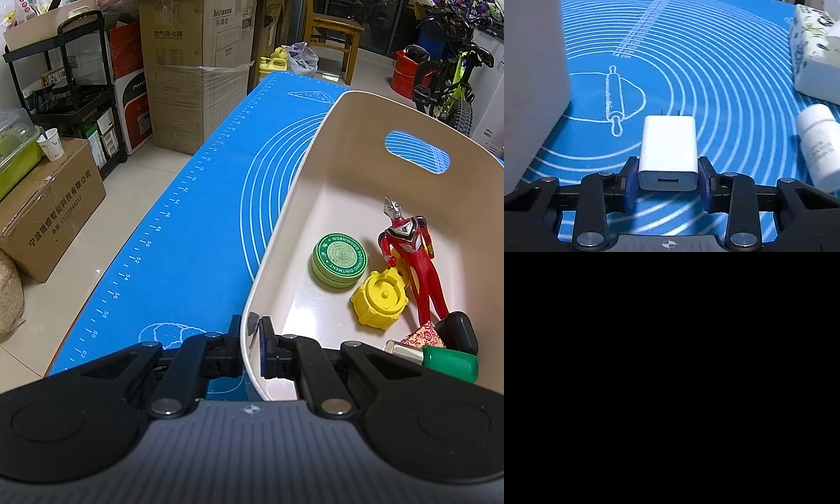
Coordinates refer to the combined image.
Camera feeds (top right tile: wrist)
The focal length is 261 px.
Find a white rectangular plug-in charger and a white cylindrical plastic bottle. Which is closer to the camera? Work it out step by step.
White rectangular plug-in charger: at (669, 150), depth ≈ 13.4 cm
White cylindrical plastic bottle: at (826, 143), depth ≈ 15.4 cm
Compare the depths: 13.4 < 15.4
Answer: white rectangular plug-in charger
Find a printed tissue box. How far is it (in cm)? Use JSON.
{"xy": [831, 64], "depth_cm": 20.7}
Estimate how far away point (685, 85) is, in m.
0.242
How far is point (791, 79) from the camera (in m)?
0.261
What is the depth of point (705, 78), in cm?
25.2
